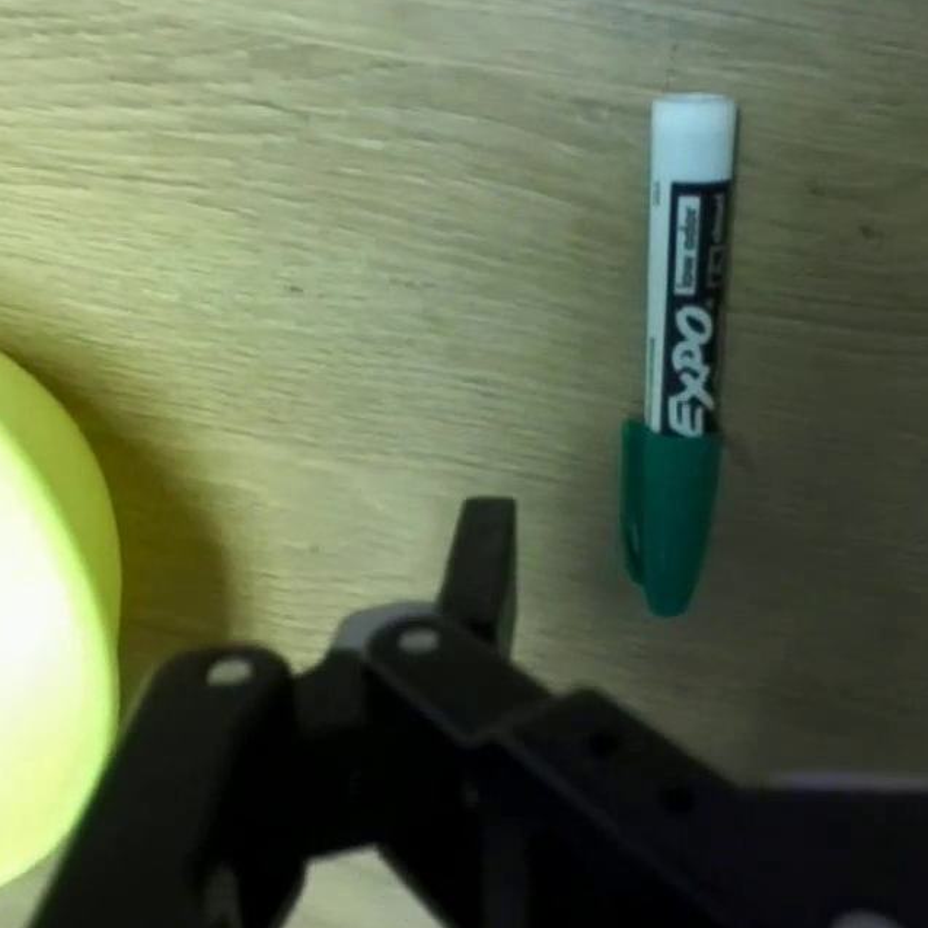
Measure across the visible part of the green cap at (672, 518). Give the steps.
True span ≈ 2.3 cm
Opposite edges: (621, 517), (710, 520)
Span in pixels = √((710 - 621)² + (520 - 517)²) = 89 px
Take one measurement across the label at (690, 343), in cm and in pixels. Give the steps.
True span ≈ 6.0 cm
Opposite edges: (686, 436), (699, 184)
Span in pixels = √((699 - 686)² + (436 - 184)²) = 252 px
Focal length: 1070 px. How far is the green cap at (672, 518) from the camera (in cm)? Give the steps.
Distance = focal length · true span / span in pixels = 1070 · 2.3 / 89 = 27.7 cm
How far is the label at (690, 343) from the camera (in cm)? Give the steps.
Distance = focal length · true span / span in pixels = 1070 · 6.0 / 252 = 25.5 cm
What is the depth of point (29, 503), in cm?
22.4
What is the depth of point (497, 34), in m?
0.241
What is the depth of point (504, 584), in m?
0.138
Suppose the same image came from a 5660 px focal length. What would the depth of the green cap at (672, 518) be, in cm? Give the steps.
Distance = focal length · true span / span in pixels = 5660 · 2.3 / 89 = 146.3 cm
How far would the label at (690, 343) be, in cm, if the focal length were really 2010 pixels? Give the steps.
Distance = focal length · true span / span in pixels = 2010 · 6.0 / 252 = 47.9 cm
